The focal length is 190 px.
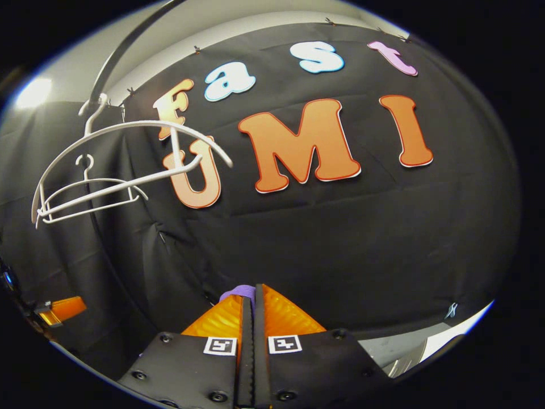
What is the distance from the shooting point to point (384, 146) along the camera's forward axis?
0.519 meters

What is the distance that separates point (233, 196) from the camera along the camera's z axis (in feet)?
2.366

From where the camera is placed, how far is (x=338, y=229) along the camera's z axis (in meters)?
0.628

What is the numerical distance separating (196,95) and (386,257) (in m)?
1.164

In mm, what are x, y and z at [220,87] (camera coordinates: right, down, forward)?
(-214, -609, 637)

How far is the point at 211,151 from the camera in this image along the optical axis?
0.698 meters

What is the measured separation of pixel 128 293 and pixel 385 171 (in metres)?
1.460

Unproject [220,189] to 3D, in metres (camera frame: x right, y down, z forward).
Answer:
(-0.214, -0.072, 0.723)

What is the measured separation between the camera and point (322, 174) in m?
0.605

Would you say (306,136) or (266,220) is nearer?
(306,136)

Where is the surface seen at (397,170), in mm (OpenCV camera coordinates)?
(449, -139, 522)

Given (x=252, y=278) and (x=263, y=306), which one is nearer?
(x=263, y=306)

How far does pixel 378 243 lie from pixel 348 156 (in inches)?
14.88

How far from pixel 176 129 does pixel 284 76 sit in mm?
646

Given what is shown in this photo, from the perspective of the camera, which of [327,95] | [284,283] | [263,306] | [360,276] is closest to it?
[263,306]

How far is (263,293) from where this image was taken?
120 mm

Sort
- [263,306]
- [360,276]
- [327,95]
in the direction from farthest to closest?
[360,276], [327,95], [263,306]

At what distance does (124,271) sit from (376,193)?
49.01 inches

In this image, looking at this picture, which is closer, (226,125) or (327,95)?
(327,95)

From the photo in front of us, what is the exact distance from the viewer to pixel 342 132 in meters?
0.554

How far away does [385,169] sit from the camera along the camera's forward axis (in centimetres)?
53.6

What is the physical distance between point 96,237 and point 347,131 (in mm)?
1287

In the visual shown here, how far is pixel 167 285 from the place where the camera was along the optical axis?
0.791 metres
